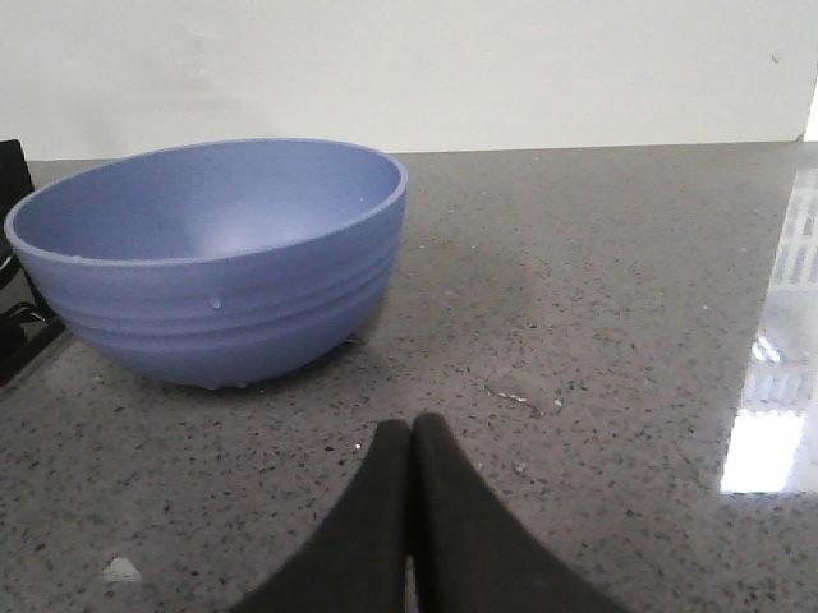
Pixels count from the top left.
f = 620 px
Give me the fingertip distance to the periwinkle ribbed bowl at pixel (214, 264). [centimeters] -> approximately 9.8 centimetres
